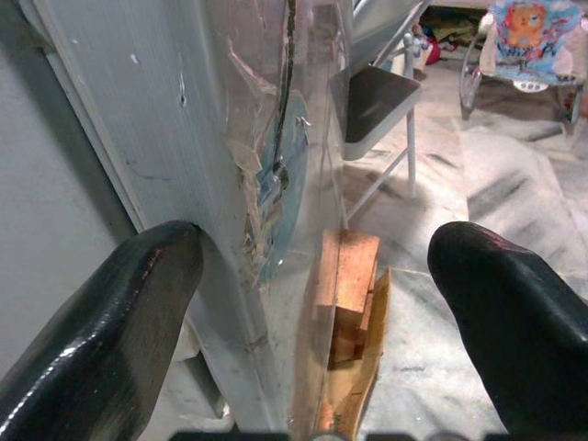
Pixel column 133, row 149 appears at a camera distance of 0.09 m.
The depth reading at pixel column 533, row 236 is 1.08 m.
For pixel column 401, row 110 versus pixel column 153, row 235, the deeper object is pixel column 401, row 110.
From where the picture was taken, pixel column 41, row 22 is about 0.07 m away.
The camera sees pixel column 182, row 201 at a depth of 0.09 m.
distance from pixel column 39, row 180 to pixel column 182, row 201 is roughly 0.04 m
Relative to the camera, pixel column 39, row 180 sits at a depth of 0.09 m.
